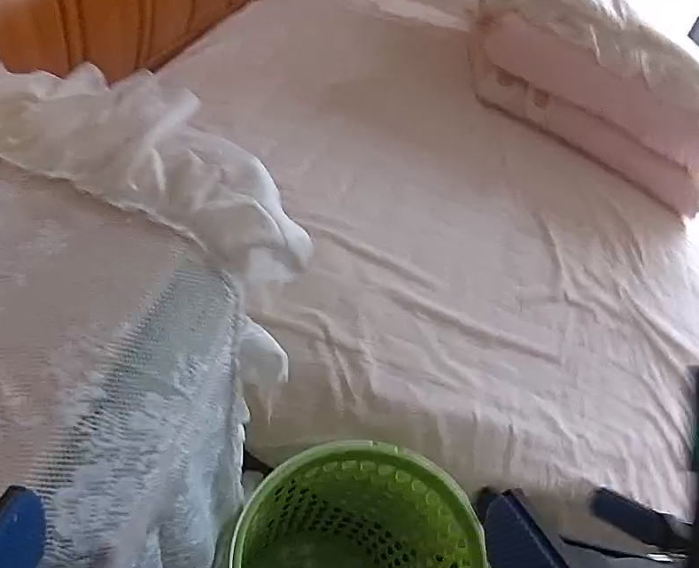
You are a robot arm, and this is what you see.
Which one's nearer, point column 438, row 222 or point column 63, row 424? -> point column 63, row 424
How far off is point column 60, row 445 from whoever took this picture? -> 19.6 cm
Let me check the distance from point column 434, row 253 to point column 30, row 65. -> 62.4 cm
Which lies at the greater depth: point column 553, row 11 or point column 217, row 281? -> point column 553, row 11
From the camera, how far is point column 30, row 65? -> 58.3 cm
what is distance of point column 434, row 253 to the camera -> 80.5 cm
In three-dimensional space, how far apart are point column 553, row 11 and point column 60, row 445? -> 116.5 cm
